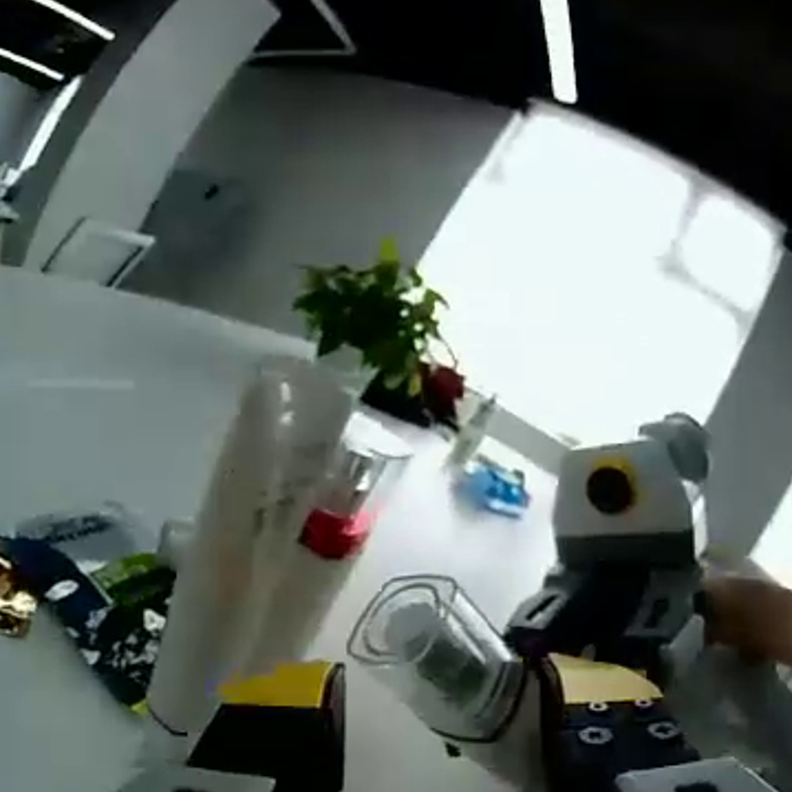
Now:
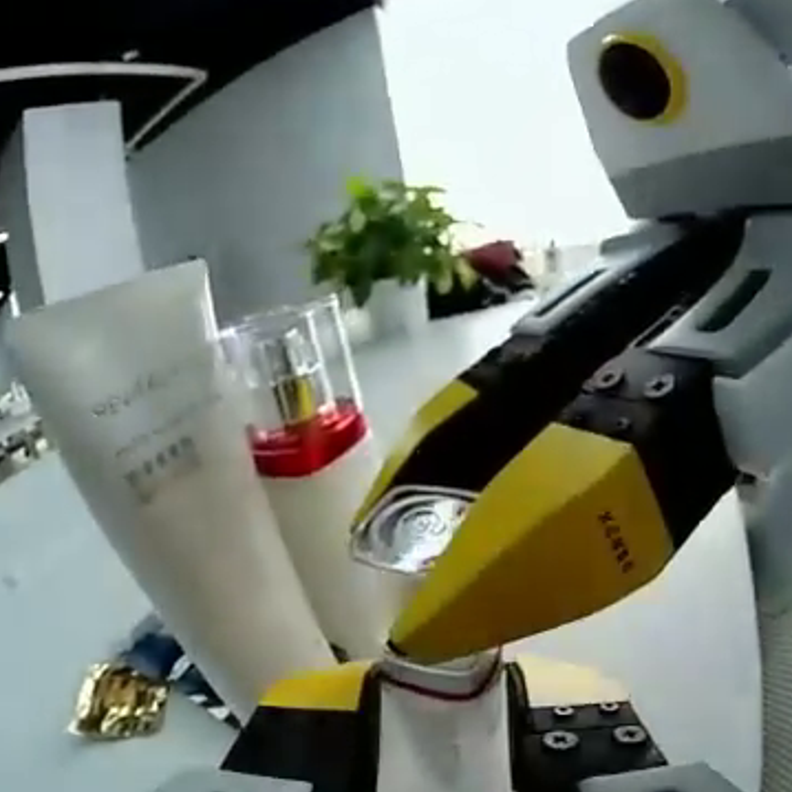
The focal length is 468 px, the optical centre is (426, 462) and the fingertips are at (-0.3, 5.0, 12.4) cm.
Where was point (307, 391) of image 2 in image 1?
[357, 502]
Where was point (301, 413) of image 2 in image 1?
[342, 513]
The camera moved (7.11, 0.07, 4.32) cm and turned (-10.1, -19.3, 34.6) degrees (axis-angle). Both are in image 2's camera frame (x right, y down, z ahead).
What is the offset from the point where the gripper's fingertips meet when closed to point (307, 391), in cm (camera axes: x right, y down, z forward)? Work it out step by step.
Same point in image 1: (357, 502)
Lens distortion: small
Without the rotation = (357, 502) rotated by (10.1, 19.3, -34.6) degrees = (518, 409)
Disparity in x = 518 - 307 = 211 px
Pixels from centre = 518 - 426 = 92 px
Depth = (focal length × move right - pixels from centre × move ahead) / disparity = (468 × 7.11 - 92 × 4.32) / 211 = (3327.48 - 397.44) / 211 = 2930.04 / 211 = 13.9 cm
Right of the camera = (x - centre x) × depth / focal length = (307 - 426) × 13.9 / 468 = -3.5 cm
Down from the camera = (y - centre y) × depth / focal length = (391 - 462) × 13.9 / 468 = -2.1 cm
From the fingertips = (right, down, depth) - fingertips = (-3.5, -2.1, 13.9) - (-0.3, 5.0, 12.4) = (-3.2, -7.1, 1.5) cm
Would closing now pinch that exact spot? no
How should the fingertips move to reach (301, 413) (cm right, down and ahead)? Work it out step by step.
Same point in image 1: (342, 513)
Lens distortion: small
Without the rotation = (342, 513) rotated by (10.1, 19.3, -34.6) degrees = (511, 426)
Disparity in x = 511 - 301 = 210 px
Pixels from centre = 511 - 426 = 85 px
Depth = (focal length × move right - pixels from centre × move ahead) / disparity = (468 × 7.11 - 85 × 4.32) / 210 = (3327.48 - 367.2) / 210 = 2960.28 / 210 = 14.1 cm
Right of the camera = (x - centre x) × depth / focal length = (301 - 426) × 14.1 / 468 = -3.8 cm
Down from the camera = (y - centre y) × depth / focal length = (413 - 462) × 14.1 / 468 = -1.5 cm
From the fingertips = (right, down, depth) - fingertips = (-3.8, -1.5, 14.1) - (-0.3, 5.0, 12.4) = (-3.5, -6.5, 1.7) cm
Would closing now pinch that exact spot? no
